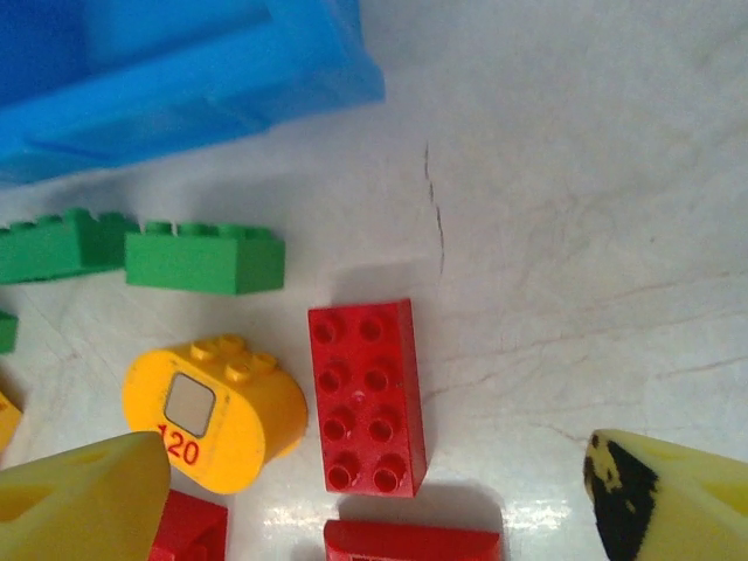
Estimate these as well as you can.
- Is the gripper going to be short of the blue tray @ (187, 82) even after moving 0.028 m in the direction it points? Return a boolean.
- true
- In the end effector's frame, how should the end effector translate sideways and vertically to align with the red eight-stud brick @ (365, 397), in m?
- It's 0.003 m left and 0.028 m down in the gripper's frame.
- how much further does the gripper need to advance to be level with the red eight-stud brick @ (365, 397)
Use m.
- Approximately 0.050 m.
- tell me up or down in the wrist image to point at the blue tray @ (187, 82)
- Move the hand up.
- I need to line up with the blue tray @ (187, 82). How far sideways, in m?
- Approximately 0.051 m left.
